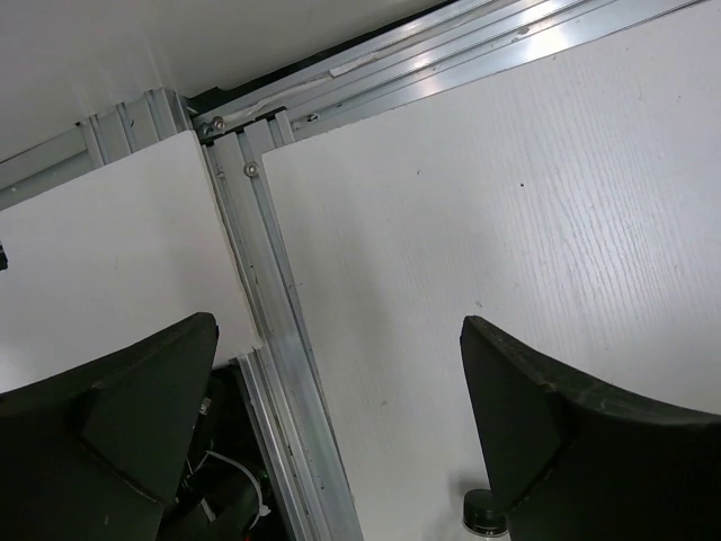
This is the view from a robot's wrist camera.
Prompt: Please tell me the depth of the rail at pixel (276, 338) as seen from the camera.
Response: 36.4 centimeters

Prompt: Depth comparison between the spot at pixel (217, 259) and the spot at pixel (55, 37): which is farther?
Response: the spot at pixel (217, 259)

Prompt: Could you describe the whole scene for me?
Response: The camera looks down at pale flat panels set along silvery metal framing, with two dark gripper fingers reaching in from the lower part of the view. A small container with a black lid is partly visible at the bottom, and a dark gap at the lower left shows some cables.

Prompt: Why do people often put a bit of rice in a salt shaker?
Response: The rice soaks up moisture and helps keep the salt from clumping.

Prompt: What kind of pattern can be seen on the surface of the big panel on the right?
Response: Faint wood-grain-like lines

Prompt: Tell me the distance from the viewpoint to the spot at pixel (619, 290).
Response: 29.8 centimeters

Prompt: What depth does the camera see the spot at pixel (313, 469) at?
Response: 37.1 centimeters

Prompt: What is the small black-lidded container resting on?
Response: The large pale panel

